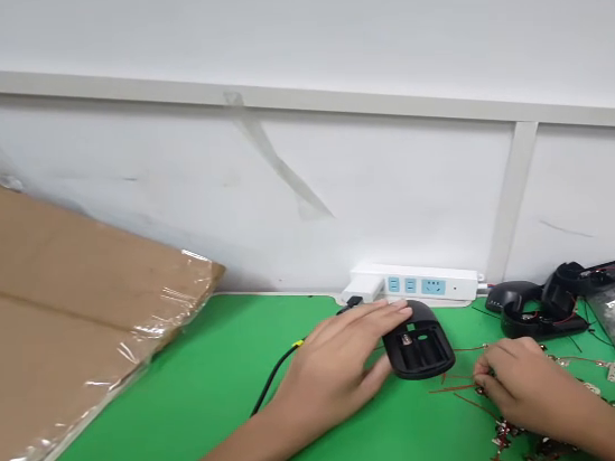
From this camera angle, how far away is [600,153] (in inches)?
13.45

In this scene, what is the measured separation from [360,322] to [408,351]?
56 mm

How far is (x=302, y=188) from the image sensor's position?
484 mm

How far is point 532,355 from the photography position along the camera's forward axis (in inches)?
10.96

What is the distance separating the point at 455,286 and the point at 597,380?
239mm

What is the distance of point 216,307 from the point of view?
56.5 cm

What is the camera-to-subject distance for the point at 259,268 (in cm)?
59.8

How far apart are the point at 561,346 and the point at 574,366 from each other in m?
0.04

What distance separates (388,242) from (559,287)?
0.847ft

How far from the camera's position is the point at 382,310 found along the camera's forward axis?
0.33 meters

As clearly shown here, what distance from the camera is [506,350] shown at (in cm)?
29.9

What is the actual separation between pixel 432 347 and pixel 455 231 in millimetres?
242

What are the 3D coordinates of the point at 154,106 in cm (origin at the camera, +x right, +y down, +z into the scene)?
(-13.0, -15.4, 46.8)

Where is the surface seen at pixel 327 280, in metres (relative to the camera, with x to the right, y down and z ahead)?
(0.025, 0.102, 0.585)

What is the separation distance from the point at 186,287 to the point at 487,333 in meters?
0.36

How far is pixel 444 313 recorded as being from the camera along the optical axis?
0.45 meters

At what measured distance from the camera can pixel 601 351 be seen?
1.043ft

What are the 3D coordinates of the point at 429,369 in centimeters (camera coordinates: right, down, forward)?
(8.8, 14.9, 26.4)
